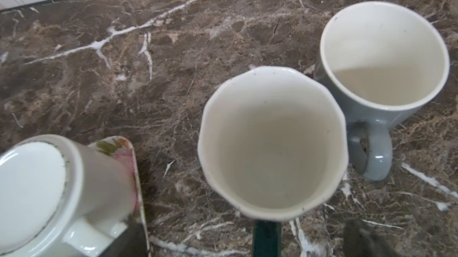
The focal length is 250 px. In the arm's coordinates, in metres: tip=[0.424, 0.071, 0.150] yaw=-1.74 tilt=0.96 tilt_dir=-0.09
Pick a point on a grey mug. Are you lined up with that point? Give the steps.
Grey mug: at (383, 59)
Where the gripper would land if lowered straight down: (255, 234)
Offset right in the image: about 0.107 m
Offset up in the image: about 0.125 m
Image right, in the arm's axes = (cos(yaw), sin(yaw)) = (cos(-1.74), sin(-1.74)) = (-0.168, -0.986)
Image up, in the arm's axes = (-sin(yaw), cos(yaw)) = (0.986, -0.168)
Move = offset right * image right + offset up * image up = 0.107 * (-0.168, -0.986) + 0.125 * (0.986, -0.168) = (0.105, -0.127) m
Goal = tip + move = (0.424, 0.071) + (0.105, -0.127) = (0.529, -0.056) m
Length of the move = sqrt(0.105^2 + (-0.127)^2) = 0.165 m
Lined up (within 0.02 m)? 0.165 >= 0.02, so no
